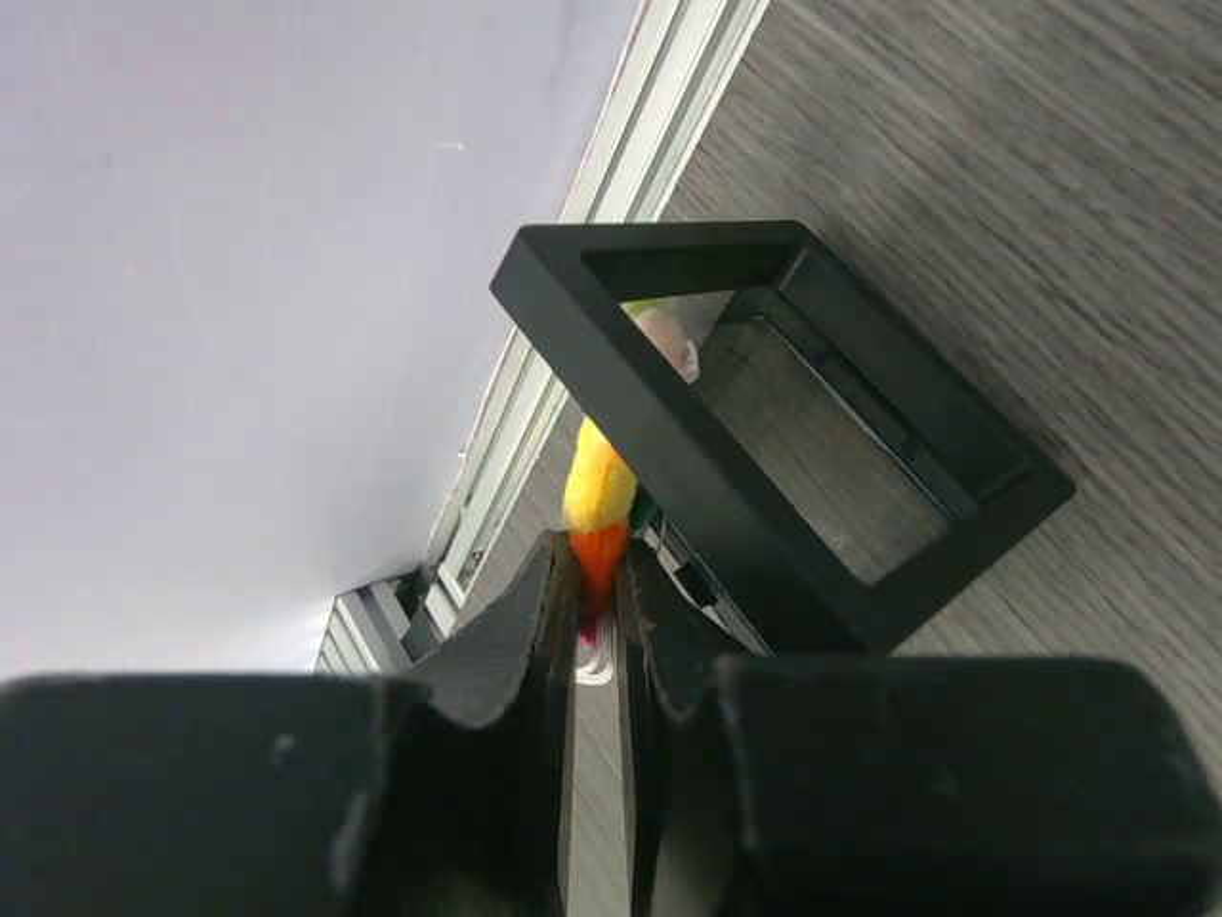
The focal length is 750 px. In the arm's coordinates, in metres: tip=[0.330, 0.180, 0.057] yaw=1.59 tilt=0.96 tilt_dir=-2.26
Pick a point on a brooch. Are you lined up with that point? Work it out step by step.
Brooch: at (596, 501)
Going straight down, the gripper lands at: (731, 500)
Gap right in the picture: about 0.014 m (measured parallel to the ground, though from here the point appears left of the landing spot)
Gap up in the picture: about 0.019 m
Picture right, in the arm's axes = (cos(yaw), sin(yaw)) = (cos(1.59), sin(1.59)) = (-0.019, 1.000)
Picture up, in the arm's axes = (-sin(yaw), cos(yaw)) = (-1.000, -0.019)
Move = gap right * picture right + gap up * picture up = 0.014 * (-0.019, 1.000) + 0.019 * (-1.000, -0.019) = (-0.019, 0.014) m
Target = tip + move = (0.330, 0.180) + (-0.019, 0.014) = (0.311, 0.194) m
Length of the move = sqrt((-0.019)^2 + 0.014^2) = 0.024 m
Lined up (within 0.02 m)? 0.024 >= 0.02, so no
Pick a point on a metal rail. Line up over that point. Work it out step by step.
Metal rail: at (636, 144)
Going straight down, the gripper lands at: (731, 500)
Gap right in the picture: about -0.045 m
Gap up in the picture: about 0.082 m
Picture right, in the arm's axes = (cos(yaw), sin(yaw)) = (cos(1.59), sin(1.59)) = (-0.019, 1.000)
Picture up, in the arm's axes = (-sin(yaw), cos(yaw)) = (-1.000, -0.019)
Move = gap right * picture right + gap up * picture up = -0.045 * (-0.019, 1.000) + 0.082 * (-1.000, -0.019) = (-0.081, -0.047) m
Target = tip + move = (0.330, 0.180) + (-0.081, -0.047) = (0.249, 0.133) m
Length of the move = sqrt((-0.081)^2 + (-0.047)^2) = 0.094 m
Lined up before the move (within 0.02 m)? 0.094 >= 0.02, so no
